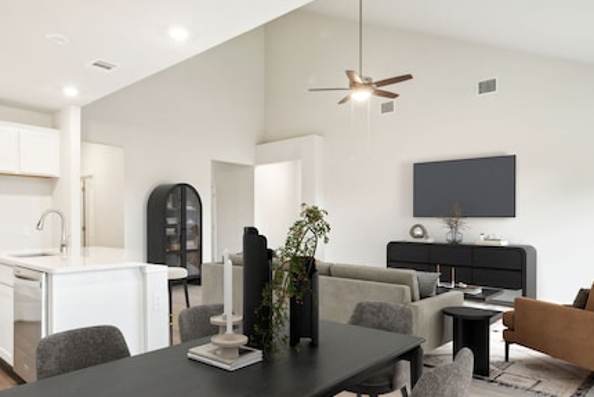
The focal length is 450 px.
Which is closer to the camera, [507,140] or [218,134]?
[507,140]

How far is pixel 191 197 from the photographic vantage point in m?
7.35

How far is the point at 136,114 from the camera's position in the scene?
7.13 meters

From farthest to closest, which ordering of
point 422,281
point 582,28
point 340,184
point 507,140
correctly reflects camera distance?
1. point 340,184
2. point 507,140
3. point 582,28
4. point 422,281

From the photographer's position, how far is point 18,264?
124 inches

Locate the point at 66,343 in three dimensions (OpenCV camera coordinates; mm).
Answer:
(-925, 583, 1728)

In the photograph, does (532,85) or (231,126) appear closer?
(532,85)

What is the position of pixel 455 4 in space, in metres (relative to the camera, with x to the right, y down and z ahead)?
(1.87, -2.30, 5.63)

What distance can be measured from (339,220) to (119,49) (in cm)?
526

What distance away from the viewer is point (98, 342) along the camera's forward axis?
181 centimetres

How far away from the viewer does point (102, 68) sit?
444 cm

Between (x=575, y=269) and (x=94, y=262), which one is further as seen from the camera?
(x=575, y=269)

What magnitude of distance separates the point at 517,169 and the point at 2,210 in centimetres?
695

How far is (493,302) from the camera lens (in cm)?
652

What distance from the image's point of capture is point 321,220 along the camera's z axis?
5.48ft

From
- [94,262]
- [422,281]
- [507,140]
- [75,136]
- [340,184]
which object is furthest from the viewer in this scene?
[340,184]

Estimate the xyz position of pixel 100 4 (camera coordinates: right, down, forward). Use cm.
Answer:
(-140, -137, 318)

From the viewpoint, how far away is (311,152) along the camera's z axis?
337 inches

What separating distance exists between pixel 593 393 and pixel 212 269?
142 inches

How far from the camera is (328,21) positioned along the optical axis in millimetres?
8575

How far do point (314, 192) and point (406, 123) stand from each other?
2078mm

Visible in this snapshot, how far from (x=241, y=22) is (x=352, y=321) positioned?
241 cm

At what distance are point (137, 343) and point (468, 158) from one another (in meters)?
5.54
